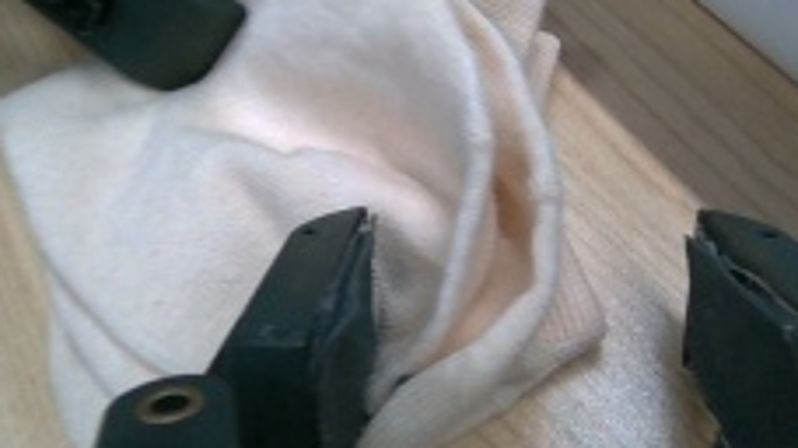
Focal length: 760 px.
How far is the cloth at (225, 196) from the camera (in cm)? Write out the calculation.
Real span ≈ 7.2 cm
Endpoints: (37, 240), (545, 122)
Span in the image = √((545 − 37)² + (240 − 122)²) = 522 px
Depth = focal length × real span ÷ span in the image = 760 × 7.2 ÷ 522 = 10.5 cm
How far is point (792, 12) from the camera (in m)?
0.124
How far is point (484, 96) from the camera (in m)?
0.096
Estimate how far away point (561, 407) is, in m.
0.111
